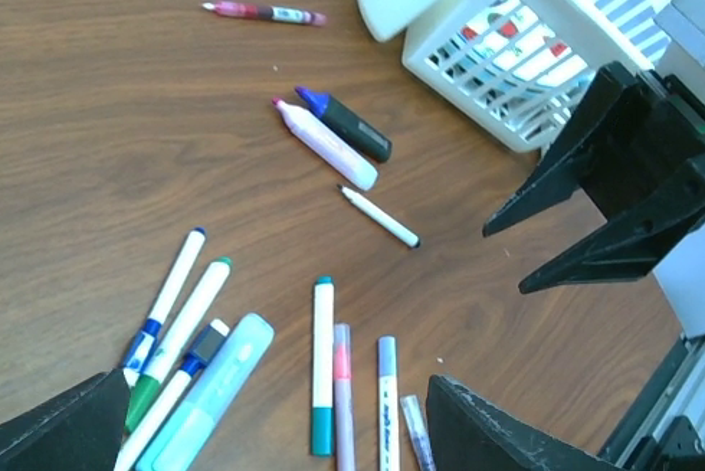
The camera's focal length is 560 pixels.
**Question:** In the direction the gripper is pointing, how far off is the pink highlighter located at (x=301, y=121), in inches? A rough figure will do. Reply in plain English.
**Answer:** In the gripper's forward direction, the gap from the tips to the pink highlighter located at (x=301, y=121) measures 12 in.

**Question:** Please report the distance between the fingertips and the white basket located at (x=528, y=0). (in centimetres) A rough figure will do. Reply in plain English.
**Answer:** The straight-line distance between the gripper tips and the white basket located at (x=528, y=0) is 43 cm.

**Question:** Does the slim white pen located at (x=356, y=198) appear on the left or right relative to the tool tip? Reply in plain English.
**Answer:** The slim white pen located at (x=356, y=198) lies to the gripper's right.

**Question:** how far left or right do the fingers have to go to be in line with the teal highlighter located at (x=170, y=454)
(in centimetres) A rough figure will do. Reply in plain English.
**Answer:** Relative to the jaws, the side-to-side position of the teal highlighter located at (x=170, y=454) is 6 cm left.

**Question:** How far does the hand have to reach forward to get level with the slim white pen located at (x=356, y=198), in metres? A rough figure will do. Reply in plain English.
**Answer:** The gripper's remaining advance to be level with the slim white pen located at (x=356, y=198) is 0.27 m.

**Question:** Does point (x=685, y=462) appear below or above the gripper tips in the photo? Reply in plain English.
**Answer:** Point (x=685, y=462) appears below the gripper tips in the photo.

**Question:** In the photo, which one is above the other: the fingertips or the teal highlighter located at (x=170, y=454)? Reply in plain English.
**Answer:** The fingertips appear above the teal highlighter located at (x=170, y=454) in the photo.

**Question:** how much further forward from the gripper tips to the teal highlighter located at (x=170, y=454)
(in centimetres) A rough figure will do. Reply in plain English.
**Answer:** Moving straight along its axis, the tool tip reaches the level of the teal highlighter located at (x=170, y=454) after 5 cm.

